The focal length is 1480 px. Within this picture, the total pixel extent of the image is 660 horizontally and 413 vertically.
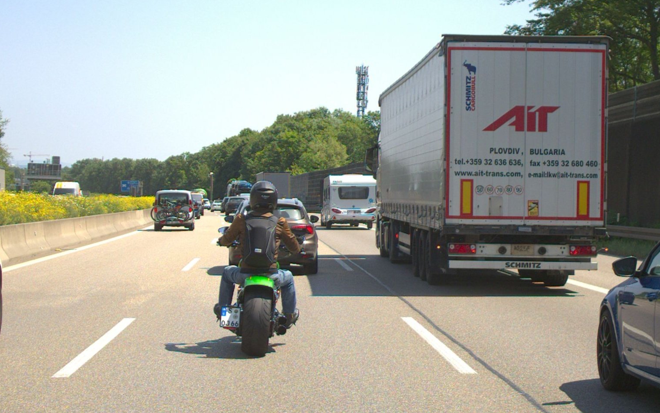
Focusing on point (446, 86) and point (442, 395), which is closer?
point (442, 395)

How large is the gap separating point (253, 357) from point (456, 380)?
1976mm

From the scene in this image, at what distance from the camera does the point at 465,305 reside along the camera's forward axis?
72.1 feet

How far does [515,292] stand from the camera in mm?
24178

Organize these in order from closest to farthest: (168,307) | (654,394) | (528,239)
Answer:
(654,394), (168,307), (528,239)

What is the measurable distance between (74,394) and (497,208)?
1224 cm

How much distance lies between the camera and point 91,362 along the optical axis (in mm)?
13631

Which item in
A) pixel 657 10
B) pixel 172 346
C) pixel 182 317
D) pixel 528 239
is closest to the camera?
pixel 172 346

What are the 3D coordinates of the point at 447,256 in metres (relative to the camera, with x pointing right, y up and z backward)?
(1.98, -0.84, -24.99)

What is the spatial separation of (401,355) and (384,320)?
4.00 metres

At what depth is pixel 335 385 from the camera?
12.0 metres

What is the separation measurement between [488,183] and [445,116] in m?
2.63

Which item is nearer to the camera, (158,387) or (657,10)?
(158,387)

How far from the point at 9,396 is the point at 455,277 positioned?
14.7m

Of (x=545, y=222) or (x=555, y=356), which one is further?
(x=545, y=222)

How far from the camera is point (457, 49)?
2273 cm

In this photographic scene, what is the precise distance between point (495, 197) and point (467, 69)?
199cm

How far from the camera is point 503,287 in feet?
83.4

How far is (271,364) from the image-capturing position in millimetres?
13333

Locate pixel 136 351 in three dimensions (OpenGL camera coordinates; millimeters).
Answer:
(-1906, -1418, -14569)

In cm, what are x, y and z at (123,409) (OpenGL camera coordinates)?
(-149, -146, -1067)

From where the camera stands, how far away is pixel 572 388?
1205 cm

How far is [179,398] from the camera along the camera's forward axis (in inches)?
440
